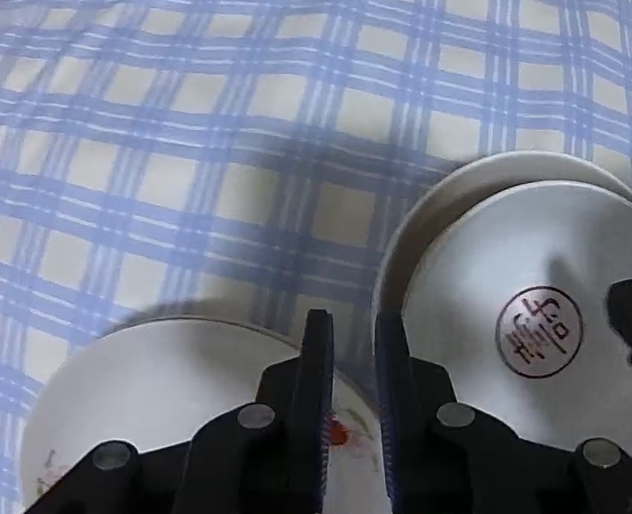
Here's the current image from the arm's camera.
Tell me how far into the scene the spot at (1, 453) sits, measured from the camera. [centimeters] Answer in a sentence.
It's roughly 22.3 centimetres from the lens.
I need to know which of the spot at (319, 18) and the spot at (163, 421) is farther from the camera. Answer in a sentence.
The spot at (319, 18) is further.
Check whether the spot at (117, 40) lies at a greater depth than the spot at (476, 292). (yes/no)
yes
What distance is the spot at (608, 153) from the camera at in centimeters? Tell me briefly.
Close to 23.6 centimetres.
